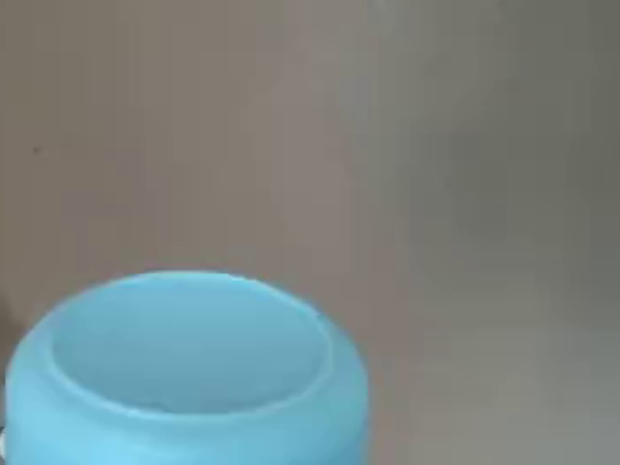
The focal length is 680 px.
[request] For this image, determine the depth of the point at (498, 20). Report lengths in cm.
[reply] I'd say 32.5 cm.
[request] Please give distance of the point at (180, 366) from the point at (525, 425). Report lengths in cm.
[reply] It comes to 52.3 cm.
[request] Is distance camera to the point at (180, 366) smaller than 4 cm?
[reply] no
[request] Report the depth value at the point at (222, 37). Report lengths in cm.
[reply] It's 34.1 cm away.
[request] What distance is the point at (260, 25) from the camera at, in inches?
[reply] The depth is 13.2 in.
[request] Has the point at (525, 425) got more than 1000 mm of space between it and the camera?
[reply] no
